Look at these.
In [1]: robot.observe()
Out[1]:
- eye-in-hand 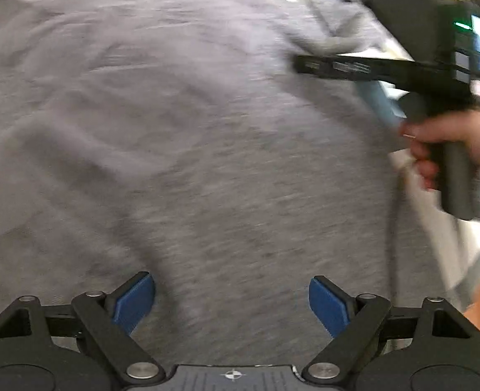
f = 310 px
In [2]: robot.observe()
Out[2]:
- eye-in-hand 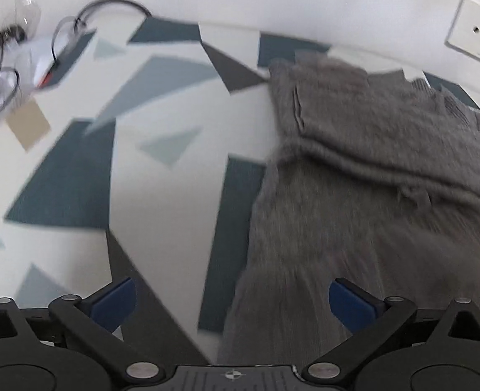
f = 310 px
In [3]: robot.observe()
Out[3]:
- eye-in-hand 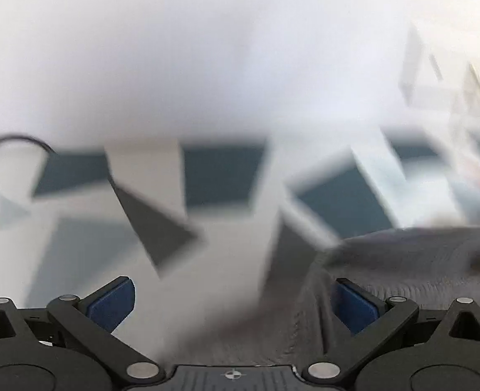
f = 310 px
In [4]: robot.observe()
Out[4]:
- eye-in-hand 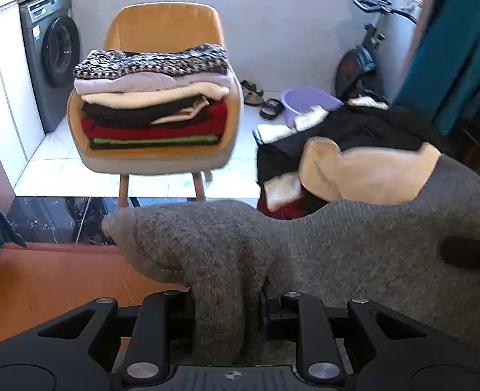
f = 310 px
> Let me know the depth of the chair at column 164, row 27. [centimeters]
102.9
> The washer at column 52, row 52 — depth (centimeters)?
152.2
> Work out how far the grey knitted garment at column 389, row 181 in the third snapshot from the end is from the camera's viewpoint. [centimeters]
23.1
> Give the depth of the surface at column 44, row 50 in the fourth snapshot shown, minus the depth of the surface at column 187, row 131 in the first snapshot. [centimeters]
120.7
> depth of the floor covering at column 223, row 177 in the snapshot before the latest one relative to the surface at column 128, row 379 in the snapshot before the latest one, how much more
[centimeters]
27.8
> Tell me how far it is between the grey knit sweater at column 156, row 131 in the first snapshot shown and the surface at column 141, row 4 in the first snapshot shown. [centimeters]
15.7
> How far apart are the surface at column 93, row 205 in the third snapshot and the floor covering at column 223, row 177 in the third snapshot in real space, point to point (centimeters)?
14.3
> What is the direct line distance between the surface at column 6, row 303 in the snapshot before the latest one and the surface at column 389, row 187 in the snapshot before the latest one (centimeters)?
36.1
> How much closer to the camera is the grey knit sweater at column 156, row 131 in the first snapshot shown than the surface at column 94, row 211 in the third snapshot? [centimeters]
9.9
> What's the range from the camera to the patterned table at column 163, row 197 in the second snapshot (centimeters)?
22.9
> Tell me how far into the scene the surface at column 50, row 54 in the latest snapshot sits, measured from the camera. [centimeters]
149.0
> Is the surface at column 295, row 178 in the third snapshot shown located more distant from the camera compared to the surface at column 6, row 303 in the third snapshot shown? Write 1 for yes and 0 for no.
1
